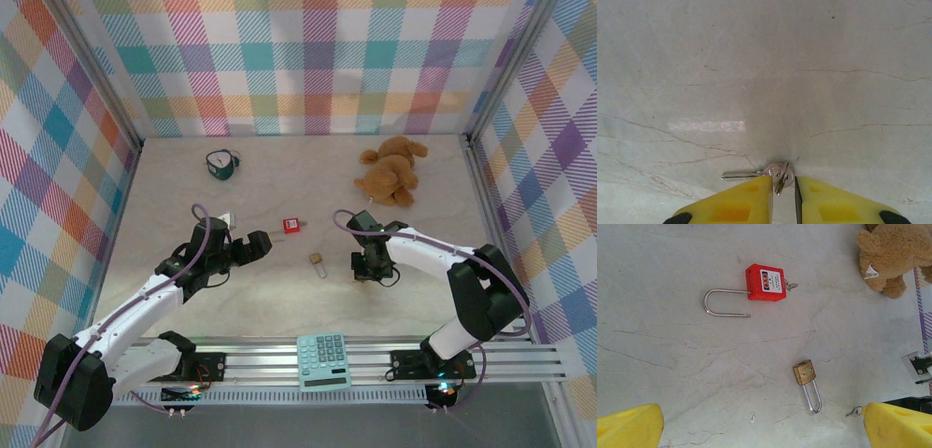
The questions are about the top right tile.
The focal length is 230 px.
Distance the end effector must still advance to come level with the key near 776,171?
around 0.5 in
